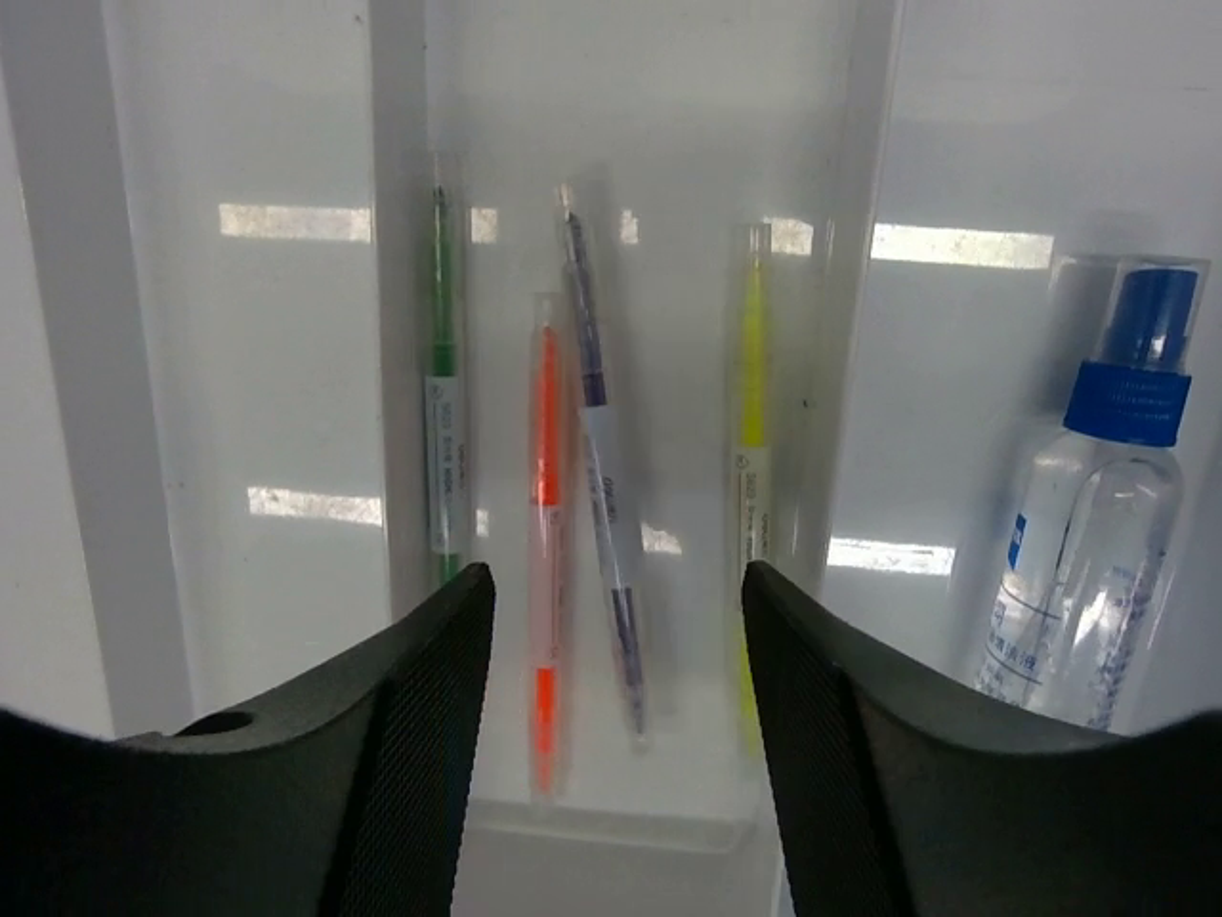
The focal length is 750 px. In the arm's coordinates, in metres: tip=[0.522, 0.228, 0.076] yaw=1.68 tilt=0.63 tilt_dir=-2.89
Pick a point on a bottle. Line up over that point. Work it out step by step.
Bottle: at (1081, 554)
Spot straight below the gripper: (641, 487)
Gap right in the image ≈ 0.107 m
Gap up in the image ≈ -0.010 m
Image right, in the arm's axes = (cos(yaw), sin(yaw)) = (cos(1.68), sin(1.68)) = (-0.109, 0.994)
Image up, in the arm's axes = (-sin(yaw), cos(yaw)) = (-0.994, -0.109)
Move = gap right × image right + gap up × image up = 0.107 × (-0.109, 0.994) + (-0.010) × (-0.994, -0.109) = (-0.002, 0.107) m
Goal = tip + move = (0.522, 0.228) + (-0.002, 0.107) = (0.520, 0.335) m
Distance to move = √((-0.002)² + 0.107²) = 0.107 m
Lined up already (within 0.02 m)? 0.107 ≥ 0.02, so no
